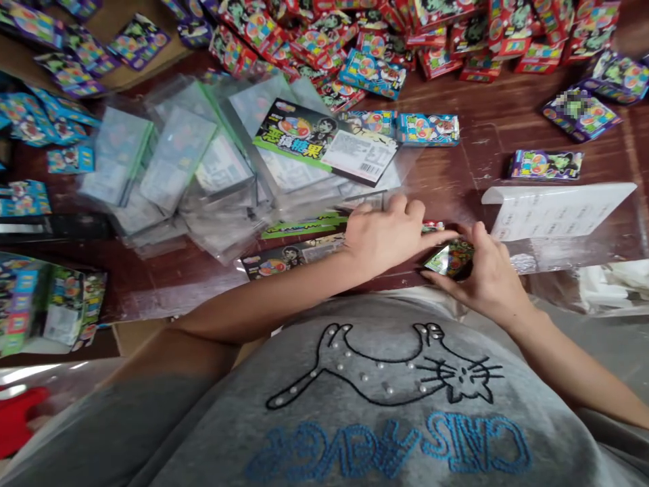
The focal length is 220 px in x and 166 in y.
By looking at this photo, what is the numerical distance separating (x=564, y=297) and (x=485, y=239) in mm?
581

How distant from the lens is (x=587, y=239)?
0.235 m

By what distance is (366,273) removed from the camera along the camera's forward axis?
9.20 inches

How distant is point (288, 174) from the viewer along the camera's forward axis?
1.027ft

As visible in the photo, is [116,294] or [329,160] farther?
[116,294]

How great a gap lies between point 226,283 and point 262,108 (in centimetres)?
34.6

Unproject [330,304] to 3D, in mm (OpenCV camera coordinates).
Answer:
(12, 120, 324)

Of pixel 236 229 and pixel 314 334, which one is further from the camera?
pixel 236 229

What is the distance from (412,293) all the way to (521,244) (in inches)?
7.28

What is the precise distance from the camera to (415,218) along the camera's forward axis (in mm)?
230

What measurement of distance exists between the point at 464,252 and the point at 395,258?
119 mm

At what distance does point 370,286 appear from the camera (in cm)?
32.8

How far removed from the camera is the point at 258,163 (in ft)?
1.079

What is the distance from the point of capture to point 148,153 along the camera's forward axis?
15.51 inches

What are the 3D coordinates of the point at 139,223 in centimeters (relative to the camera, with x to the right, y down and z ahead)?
(-29.5, -4.3, 42.4)

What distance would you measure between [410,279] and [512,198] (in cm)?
18.7

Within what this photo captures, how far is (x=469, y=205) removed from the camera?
0.907 feet

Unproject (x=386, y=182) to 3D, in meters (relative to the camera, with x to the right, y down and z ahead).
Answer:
(0.087, -0.110, 0.290)

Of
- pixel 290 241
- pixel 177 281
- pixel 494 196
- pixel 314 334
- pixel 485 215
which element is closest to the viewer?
pixel 314 334

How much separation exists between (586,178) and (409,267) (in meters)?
0.287

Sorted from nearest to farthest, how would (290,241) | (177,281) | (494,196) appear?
(494,196) → (290,241) → (177,281)

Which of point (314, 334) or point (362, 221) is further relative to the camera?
point (362, 221)

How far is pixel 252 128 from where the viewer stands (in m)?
0.320
